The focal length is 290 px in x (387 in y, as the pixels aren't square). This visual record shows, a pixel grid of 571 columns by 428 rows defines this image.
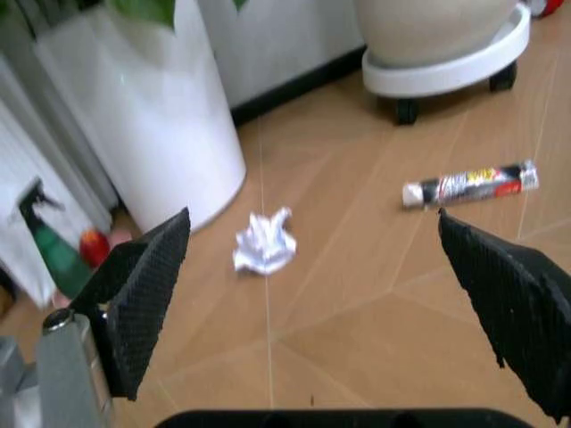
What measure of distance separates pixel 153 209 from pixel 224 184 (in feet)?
0.583

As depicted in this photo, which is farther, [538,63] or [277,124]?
[277,124]

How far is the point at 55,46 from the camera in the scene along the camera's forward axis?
0.559 metres

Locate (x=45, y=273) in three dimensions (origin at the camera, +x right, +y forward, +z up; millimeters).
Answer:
(-618, 749, -108)

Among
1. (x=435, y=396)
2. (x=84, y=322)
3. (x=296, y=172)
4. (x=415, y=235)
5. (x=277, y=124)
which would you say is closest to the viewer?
(x=84, y=322)

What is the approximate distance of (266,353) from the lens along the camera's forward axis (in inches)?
17.65

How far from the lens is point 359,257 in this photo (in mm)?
508

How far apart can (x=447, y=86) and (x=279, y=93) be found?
63.8 centimetres

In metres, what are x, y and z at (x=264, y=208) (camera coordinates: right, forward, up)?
(-0.044, 0.709, 0.017)

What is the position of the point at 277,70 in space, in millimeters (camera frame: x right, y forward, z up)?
(-17, 1108, 421)

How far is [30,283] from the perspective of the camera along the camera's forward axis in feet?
2.401

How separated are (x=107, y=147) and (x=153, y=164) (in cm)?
10.2

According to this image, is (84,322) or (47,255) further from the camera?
(47,255)

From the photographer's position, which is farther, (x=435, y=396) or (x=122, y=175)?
(x=122, y=175)

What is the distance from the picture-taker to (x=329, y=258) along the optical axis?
53.0 cm

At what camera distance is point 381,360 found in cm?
38.2

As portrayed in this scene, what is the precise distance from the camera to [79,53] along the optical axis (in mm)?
558

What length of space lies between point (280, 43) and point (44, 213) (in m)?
0.831

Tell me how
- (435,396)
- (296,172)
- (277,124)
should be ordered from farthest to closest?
(277,124) → (296,172) → (435,396)

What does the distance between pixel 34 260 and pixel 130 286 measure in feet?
2.901

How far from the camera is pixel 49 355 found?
0.062 metres

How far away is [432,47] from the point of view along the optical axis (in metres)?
0.637

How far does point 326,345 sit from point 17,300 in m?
0.930
